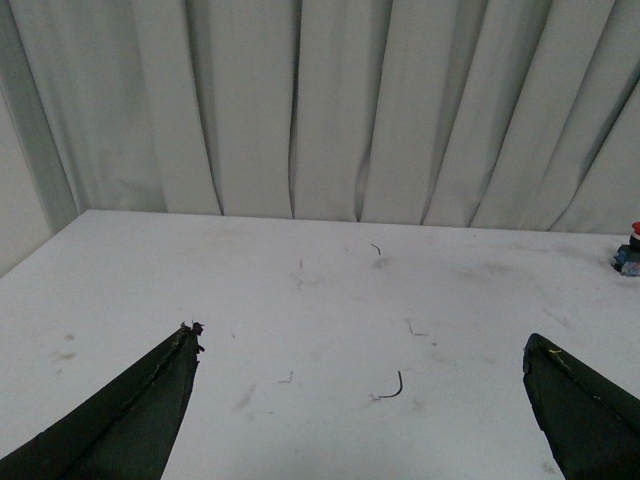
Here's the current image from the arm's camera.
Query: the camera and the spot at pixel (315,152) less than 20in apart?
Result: No
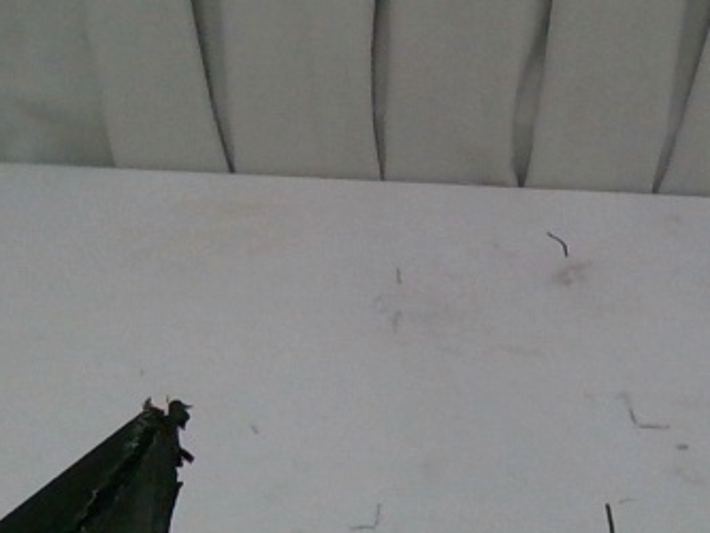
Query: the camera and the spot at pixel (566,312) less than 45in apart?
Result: Yes
